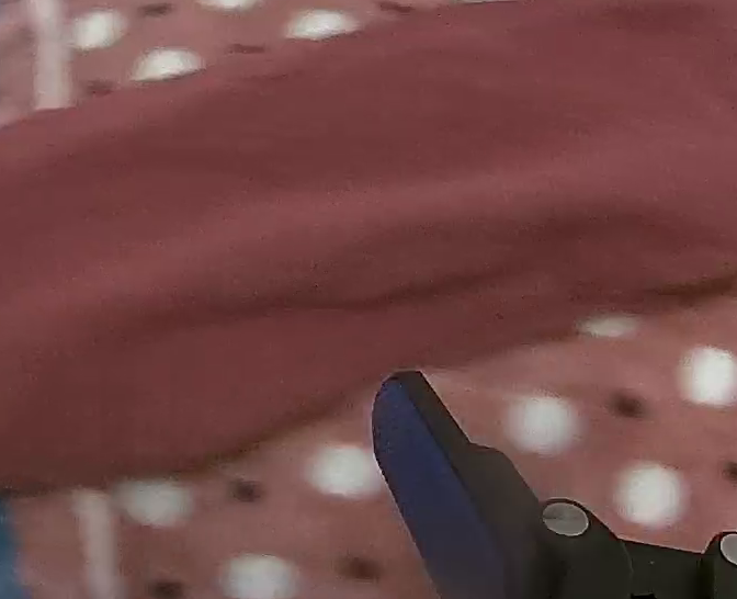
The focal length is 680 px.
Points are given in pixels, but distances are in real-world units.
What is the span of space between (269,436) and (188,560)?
4.7 cm

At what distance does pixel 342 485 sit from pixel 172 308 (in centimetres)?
7.4

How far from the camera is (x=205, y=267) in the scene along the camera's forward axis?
199mm

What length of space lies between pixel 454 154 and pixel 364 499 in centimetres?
10.5

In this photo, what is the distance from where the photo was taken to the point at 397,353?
19.4cm

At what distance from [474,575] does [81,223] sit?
0.177 meters

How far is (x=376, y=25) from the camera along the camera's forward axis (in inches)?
8.52

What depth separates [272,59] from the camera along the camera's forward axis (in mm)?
214

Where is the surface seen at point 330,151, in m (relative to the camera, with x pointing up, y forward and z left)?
(0.045, 0.205, 0.011)

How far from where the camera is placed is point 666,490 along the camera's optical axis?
7.52 inches

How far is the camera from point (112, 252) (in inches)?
8.05

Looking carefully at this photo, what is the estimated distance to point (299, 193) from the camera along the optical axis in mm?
204

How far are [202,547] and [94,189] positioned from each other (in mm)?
122

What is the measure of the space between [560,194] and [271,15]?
128 mm

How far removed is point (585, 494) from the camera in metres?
0.194

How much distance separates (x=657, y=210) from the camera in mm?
192

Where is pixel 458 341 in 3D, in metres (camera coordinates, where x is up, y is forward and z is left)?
(-0.012, 0.197, -0.027)

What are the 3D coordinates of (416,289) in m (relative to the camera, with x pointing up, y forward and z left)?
(0.003, 0.191, -0.014)
